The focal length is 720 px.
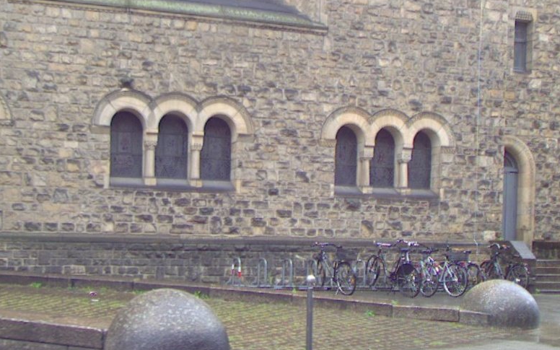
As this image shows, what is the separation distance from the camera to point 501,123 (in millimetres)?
18880

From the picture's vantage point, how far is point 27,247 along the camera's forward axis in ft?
46.5

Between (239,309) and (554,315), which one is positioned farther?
(554,315)

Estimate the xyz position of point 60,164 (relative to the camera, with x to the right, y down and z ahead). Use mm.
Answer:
(-4557, -239, 14589)

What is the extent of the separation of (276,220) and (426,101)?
4780 mm

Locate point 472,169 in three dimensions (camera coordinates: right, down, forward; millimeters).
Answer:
(4694, -94, 18487)

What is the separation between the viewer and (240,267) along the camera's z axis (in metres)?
15.1

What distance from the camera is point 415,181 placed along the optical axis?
18311mm

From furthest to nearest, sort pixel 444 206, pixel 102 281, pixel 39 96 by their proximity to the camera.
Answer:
pixel 444 206 → pixel 39 96 → pixel 102 281

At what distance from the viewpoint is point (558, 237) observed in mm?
20716

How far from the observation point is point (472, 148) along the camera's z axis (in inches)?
728

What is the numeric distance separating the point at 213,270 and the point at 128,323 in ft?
29.1

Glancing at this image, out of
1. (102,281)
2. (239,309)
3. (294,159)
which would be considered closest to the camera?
(239,309)

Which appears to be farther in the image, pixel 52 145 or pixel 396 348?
pixel 52 145

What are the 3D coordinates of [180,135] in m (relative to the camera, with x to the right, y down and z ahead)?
(-2.26, -0.86, 16.09)

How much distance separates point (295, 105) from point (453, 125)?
4.17 metres

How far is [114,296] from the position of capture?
11.7m

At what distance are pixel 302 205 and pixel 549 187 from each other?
25.9 ft

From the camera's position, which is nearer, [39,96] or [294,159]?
[39,96]

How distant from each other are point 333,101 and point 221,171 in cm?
308

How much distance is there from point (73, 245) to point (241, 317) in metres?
5.71

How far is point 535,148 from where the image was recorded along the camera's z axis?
20497 millimetres

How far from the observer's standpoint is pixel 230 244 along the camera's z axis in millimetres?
15836
